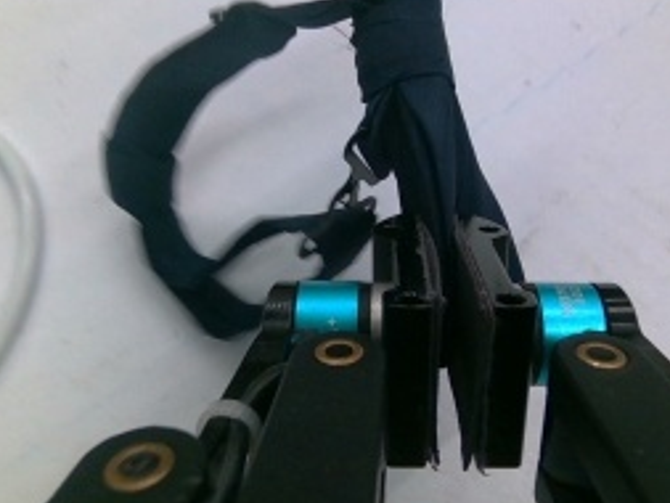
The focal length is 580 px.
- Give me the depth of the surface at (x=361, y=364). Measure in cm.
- approx. 7.0 centimeters
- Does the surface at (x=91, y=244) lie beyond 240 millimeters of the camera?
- no
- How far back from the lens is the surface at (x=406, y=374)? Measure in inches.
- approx. 3.3 inches
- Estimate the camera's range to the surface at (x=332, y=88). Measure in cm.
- approx. 20.1 centimeters
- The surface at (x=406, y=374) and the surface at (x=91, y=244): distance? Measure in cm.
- approx. 12.5 centimeters
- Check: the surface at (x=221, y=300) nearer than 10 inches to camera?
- yes
